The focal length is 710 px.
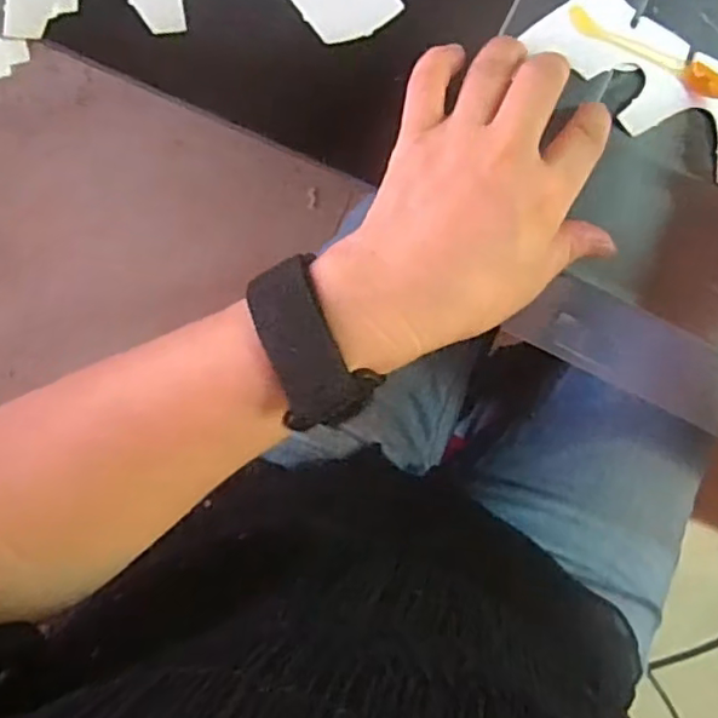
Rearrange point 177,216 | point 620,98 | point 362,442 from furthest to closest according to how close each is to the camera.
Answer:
point 177,216 → point 362,442 → point 620,98

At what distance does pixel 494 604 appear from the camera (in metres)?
0.316

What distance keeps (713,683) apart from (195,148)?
4.071ft

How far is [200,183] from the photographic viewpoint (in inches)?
39.10

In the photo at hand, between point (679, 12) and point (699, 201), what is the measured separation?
92mm

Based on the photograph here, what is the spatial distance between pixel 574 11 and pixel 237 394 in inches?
9.00

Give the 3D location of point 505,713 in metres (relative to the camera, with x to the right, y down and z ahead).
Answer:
(0.044, 0.103, 0.217)

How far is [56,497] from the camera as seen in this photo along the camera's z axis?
0.252 metres

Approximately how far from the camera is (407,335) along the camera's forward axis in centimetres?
25.3

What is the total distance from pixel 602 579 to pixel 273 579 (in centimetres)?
28.3

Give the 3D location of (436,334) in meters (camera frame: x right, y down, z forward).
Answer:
(0.029, -0.010, 0.257)

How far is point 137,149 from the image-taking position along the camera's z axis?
39.73 inches

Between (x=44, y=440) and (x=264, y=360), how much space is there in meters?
0.080

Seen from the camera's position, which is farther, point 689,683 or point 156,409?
point 689,683

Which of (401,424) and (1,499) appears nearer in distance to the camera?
(1,499)

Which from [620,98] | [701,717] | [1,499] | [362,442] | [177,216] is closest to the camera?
[1,499]

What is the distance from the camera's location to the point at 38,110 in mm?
1030

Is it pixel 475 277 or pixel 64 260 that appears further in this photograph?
pixel 64 260

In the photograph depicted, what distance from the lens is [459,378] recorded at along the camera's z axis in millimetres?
529

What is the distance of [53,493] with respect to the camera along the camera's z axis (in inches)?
9.91

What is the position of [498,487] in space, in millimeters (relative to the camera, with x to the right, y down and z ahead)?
(100, 88, 503)

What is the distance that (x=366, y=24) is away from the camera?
1.001ft

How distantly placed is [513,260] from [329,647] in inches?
5.61
